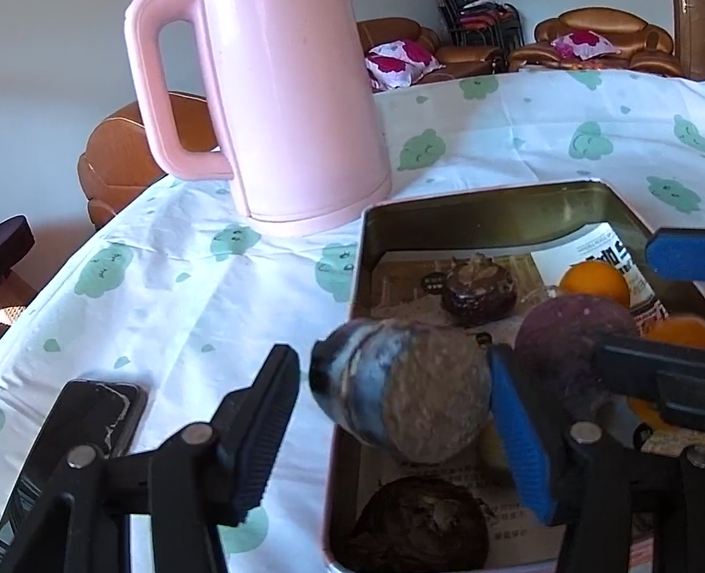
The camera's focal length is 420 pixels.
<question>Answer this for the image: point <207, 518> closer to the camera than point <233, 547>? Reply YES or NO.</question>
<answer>YES</answer>
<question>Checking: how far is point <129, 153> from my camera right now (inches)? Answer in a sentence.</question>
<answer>By my estimate, point <129, 153> is 48.7 in from the camera.</answer>
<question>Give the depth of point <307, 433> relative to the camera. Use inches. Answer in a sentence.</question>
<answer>Point <307, 433> is at a depth of 6.9 in.</answer>
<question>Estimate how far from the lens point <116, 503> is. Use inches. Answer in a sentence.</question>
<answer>The z-distance from the camera to point <116, 503> is 2.6 in.</answer>
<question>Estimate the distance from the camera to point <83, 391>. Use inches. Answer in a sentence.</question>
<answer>The distance between the camera and point <83, 391> comes out to 8.2 in.</answer>
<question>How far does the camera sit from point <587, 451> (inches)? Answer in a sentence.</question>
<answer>By my estimate, point <587, 451> is 2.7 in from the camera.</answer>
